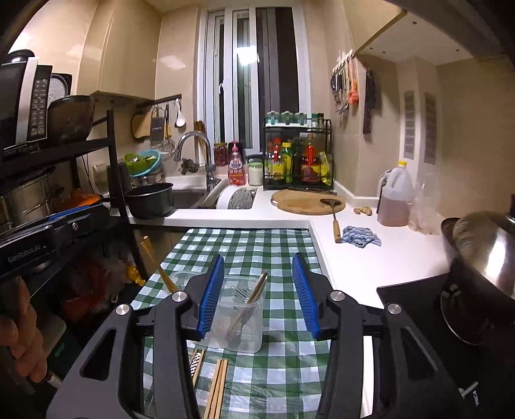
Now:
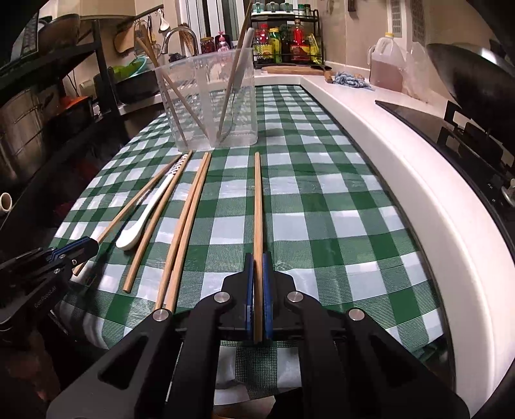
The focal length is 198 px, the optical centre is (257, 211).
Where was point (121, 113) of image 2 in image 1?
[131, 222]
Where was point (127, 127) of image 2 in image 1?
[136, 236]
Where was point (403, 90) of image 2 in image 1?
[408, 224]
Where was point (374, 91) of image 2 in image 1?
[380, 246]
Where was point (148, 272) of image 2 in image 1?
out of view
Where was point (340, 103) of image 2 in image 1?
hidden
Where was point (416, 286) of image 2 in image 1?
out of view
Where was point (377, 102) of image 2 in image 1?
[378, 289]
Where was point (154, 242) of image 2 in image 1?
out of view
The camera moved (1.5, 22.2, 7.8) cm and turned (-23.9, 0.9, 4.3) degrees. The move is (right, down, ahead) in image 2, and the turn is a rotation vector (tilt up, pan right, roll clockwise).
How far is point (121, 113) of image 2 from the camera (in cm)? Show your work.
Match in image 1: (131, 222)
Lens distortion: too large to triangulate
Estimated depth: about 66.8 cm
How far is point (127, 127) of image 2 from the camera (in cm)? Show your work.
Match in image 1: (136, 236)
Lens distortion: too large to triangulate
Estimated depth: about 73.3 cm
